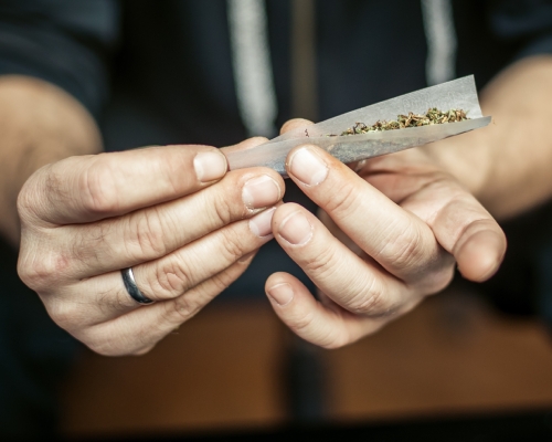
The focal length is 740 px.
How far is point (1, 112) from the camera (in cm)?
37.2
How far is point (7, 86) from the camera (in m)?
0.39
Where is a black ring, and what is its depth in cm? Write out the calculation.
Pixel: (134, 287)
Opposite edges: (121, 270), (144, 303)
Size in the image = √((144 − 121)² + (303 − 270)²) = 40 px
Physical size ≈ 1.5 cm
Depth = focal length × physical size / size in the image = 740 × 1.5 / 40 = 27.8 cm
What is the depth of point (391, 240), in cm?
26.8
